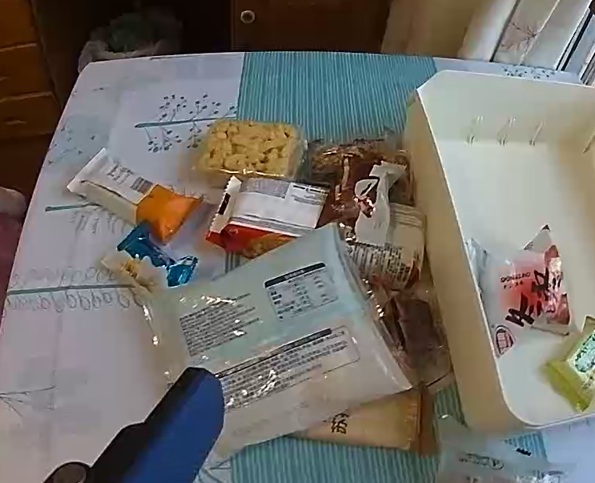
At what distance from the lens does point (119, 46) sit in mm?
1283

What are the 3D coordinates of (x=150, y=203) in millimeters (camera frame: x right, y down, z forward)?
(-129, -32, 415)

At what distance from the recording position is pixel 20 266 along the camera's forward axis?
0.40 m

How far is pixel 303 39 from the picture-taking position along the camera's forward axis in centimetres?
109.5

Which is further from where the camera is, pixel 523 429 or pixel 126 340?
pixel 126 340

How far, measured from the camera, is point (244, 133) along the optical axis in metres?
0.45

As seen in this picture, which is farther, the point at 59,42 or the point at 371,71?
the point at 59,42

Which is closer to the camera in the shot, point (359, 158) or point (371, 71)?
point (359, 158)

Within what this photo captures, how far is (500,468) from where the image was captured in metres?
0.28

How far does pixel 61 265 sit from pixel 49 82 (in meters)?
0.97

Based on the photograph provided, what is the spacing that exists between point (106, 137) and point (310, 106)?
0.721ft

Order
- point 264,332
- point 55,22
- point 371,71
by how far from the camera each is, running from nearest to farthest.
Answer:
point 264,332, point 371,71, point 55,22

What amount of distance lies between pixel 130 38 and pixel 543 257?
1.31 m

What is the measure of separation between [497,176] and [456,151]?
49 millimetres

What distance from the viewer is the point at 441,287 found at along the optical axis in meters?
0.37

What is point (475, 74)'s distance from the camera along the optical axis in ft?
1.38

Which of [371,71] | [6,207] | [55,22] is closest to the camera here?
[371,71]

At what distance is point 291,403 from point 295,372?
0.02 meters

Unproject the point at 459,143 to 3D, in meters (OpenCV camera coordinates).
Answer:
(0.165, -0.102, 0.487)

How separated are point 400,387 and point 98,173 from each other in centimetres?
32.3

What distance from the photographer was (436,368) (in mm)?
352

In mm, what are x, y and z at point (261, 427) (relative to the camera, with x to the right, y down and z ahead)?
(-27, 119, 306)

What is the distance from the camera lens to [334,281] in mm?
338
